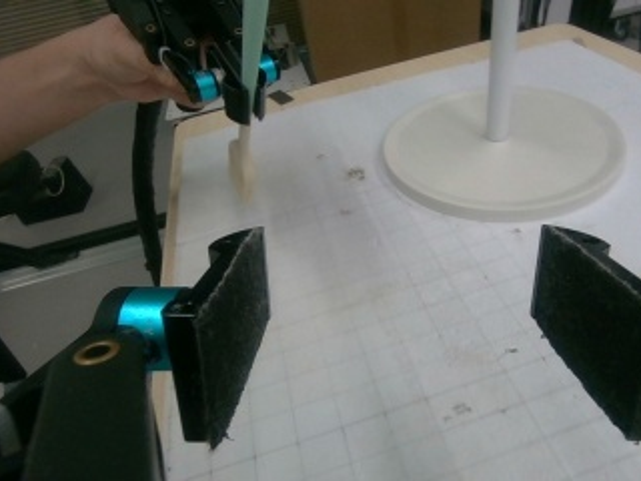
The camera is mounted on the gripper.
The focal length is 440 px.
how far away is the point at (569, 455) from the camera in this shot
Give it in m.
0.196 metres.
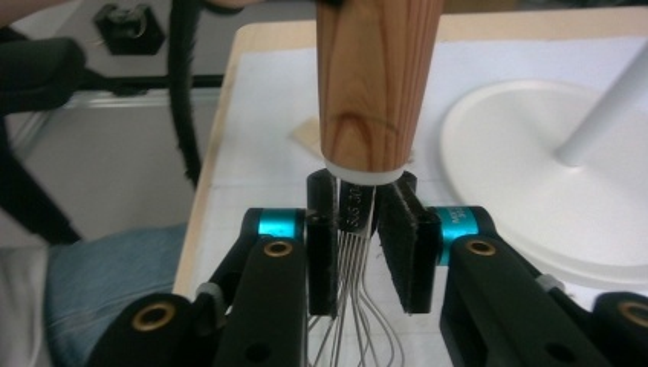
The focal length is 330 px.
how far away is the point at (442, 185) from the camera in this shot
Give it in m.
0.274 metres.
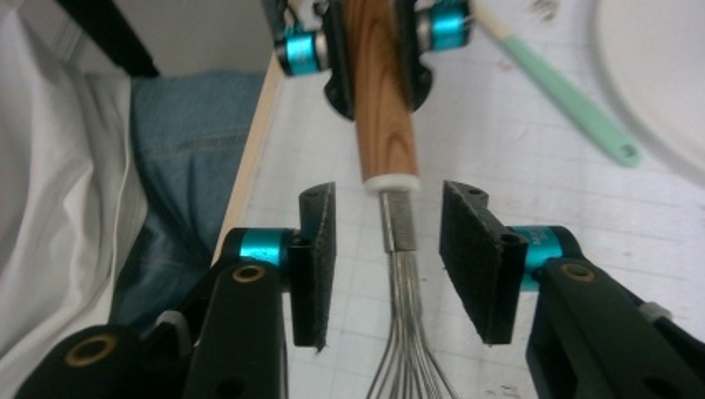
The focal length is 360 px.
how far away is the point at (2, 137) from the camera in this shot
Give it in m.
0.249 metres.
